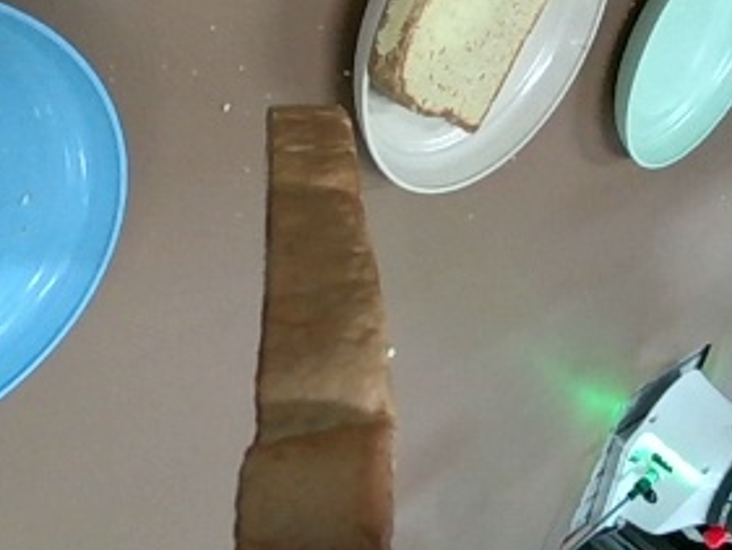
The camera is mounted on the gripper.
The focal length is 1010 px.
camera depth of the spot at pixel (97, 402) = 0.508 metres
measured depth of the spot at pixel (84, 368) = 0.486 metres
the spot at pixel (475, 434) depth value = 0.858 metres
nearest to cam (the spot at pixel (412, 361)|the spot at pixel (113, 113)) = The spot at pixel (113, 113)
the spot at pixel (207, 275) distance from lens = 0.512 metres
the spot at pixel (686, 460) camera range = 1.117 metres
